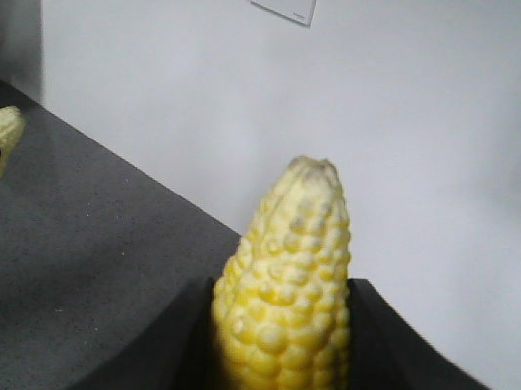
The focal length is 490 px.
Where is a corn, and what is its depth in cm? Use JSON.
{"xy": [279, 367], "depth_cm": 9.9}
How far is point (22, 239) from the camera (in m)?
0.695
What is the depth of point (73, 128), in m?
0.928
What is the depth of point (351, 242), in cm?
67.5
